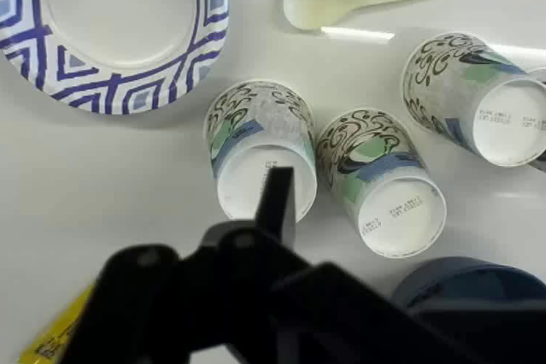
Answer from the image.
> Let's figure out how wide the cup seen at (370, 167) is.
Just about 6.0 centimetres.
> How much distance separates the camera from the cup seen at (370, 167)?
35.9 centimetres, roughly.
